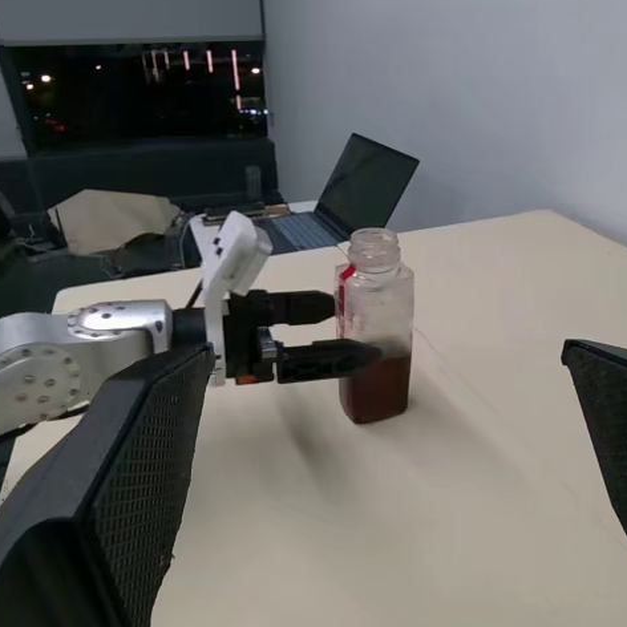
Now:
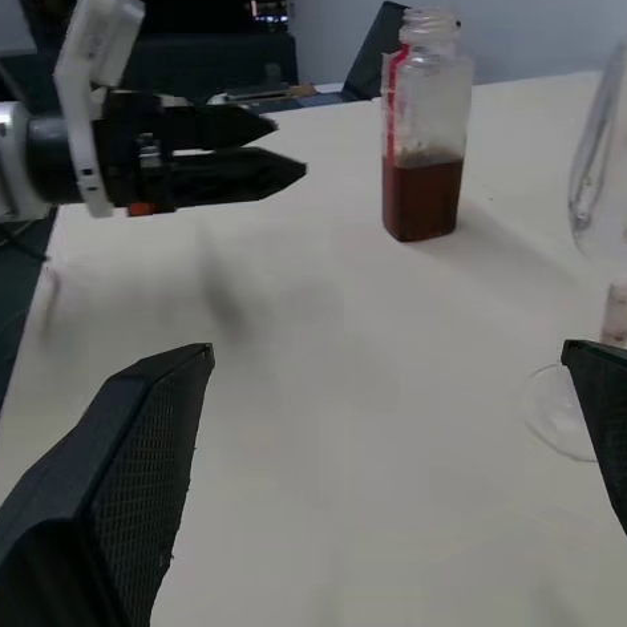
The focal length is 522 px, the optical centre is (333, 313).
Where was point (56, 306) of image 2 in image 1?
hidden
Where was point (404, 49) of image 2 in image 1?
[352, 266]
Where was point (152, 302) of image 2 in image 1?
hidden
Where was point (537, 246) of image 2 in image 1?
[483, 427]
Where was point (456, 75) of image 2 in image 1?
[400, 289]
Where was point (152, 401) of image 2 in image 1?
on the gripper
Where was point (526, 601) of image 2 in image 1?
out of view
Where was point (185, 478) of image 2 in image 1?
on the gripper
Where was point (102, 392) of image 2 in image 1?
on the gripper
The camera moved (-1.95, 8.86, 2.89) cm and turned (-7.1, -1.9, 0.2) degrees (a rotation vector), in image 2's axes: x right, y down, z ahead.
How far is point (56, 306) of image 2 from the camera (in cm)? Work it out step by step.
Match in image 1: hidden, so can't triangulate
Depth by eye ~ 34.7 cm
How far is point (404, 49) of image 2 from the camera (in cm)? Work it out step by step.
Match in image 1: (352, 266)
Lens distortion: small
Without the rotation = (352, 266) rotated by (7.1, 1.9, -0.2) degrees = (370, 199)
Shift in y = 199 - 49 = 150 px
Pixels from centre = 199 - 313 = -114 px
Depth = (focal length * move down - pixels from centre * move ahead) / shift = (522 * 8.86 - (-114) * 2.89) / 150 = (4624.92 - (-329.46)) / 150 = 4954.38 / 150 = 33.0 cm
